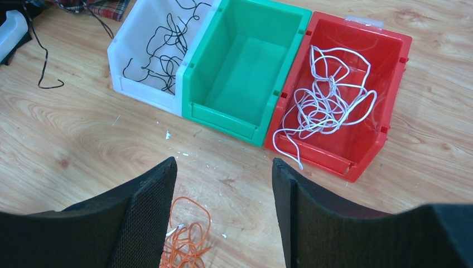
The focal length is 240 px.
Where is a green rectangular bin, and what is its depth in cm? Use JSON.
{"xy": [233, 77], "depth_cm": 37.6}
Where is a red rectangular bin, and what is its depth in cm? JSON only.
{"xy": [381, 48], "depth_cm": 29.7}
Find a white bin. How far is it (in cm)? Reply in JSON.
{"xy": [153, 30], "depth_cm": 38.1}
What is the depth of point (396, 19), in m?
0.372
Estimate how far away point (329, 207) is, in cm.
7.2
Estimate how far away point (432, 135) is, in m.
0.320
